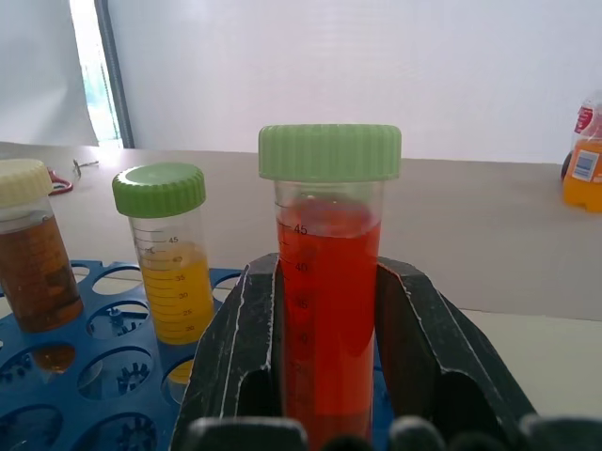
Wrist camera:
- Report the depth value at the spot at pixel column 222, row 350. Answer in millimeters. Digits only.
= 61
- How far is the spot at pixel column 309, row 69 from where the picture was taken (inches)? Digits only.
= 32.6
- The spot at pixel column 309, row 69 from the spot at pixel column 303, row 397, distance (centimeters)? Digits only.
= 83.3
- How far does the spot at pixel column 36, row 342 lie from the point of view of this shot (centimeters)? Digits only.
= 16.0
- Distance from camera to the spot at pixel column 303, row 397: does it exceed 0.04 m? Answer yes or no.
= Yes
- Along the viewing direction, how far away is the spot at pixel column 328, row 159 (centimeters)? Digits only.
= 7.3
